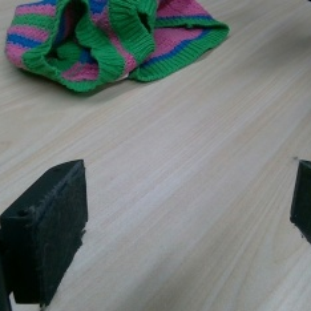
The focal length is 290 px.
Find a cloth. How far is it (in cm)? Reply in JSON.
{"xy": [109, 36], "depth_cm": 23.6}
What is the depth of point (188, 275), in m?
0.15
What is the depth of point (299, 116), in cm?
24.4
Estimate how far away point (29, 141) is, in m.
0.19
